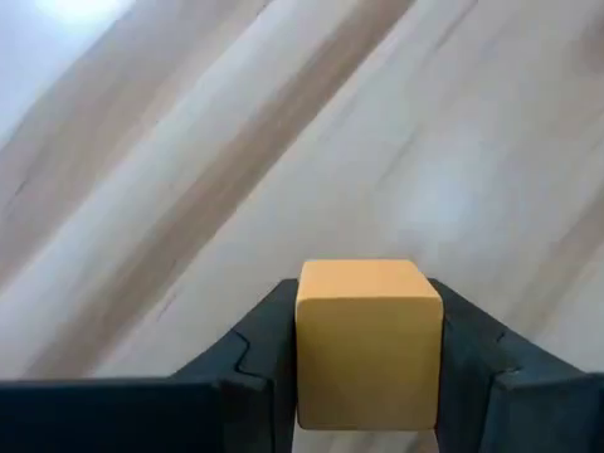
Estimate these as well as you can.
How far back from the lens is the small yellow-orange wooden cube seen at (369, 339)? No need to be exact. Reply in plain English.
Measured from the camera, the small yellow-orange wooden cube seen at (369, 339) is 0.08m away.
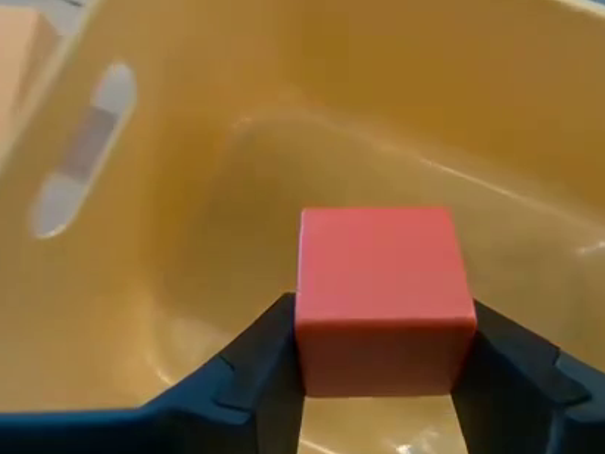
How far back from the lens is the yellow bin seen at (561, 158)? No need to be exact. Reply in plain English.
Measured from the camera, the yellow bin seen at (561, 158) is 0.16m away.
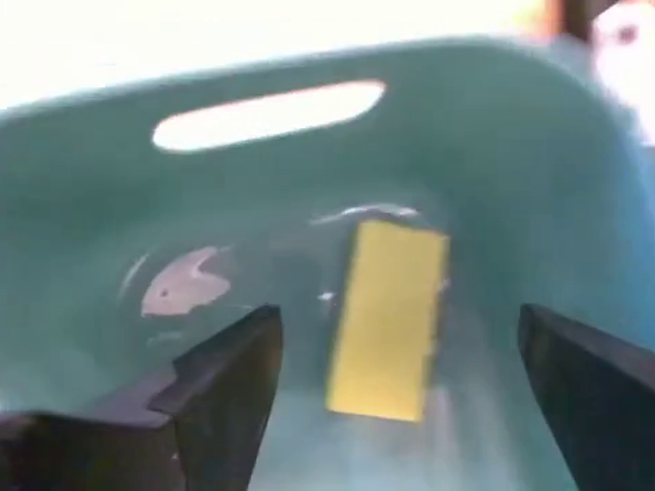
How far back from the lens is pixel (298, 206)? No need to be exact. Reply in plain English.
Measured from the camera, pixel (298, 206) is 0.16m away.
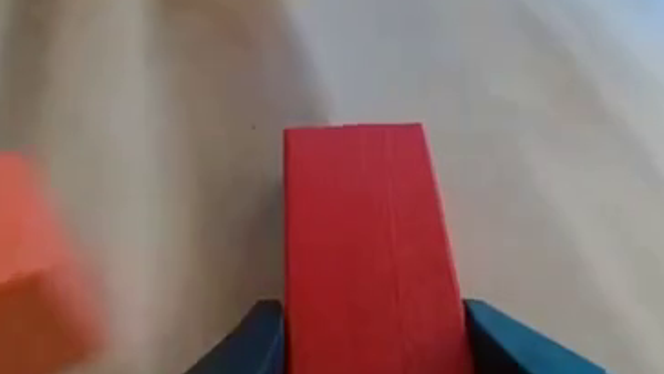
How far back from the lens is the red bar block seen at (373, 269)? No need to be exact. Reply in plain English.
Measured from the camera, the red bar block seen at (373, 269) is 0.10m away.
